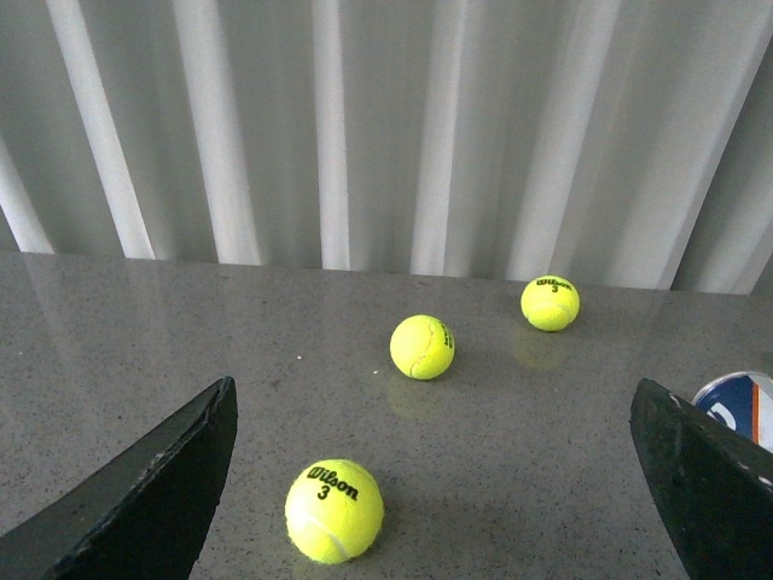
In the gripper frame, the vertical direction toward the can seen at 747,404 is down.
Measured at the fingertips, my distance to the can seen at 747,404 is 34 centimetres.
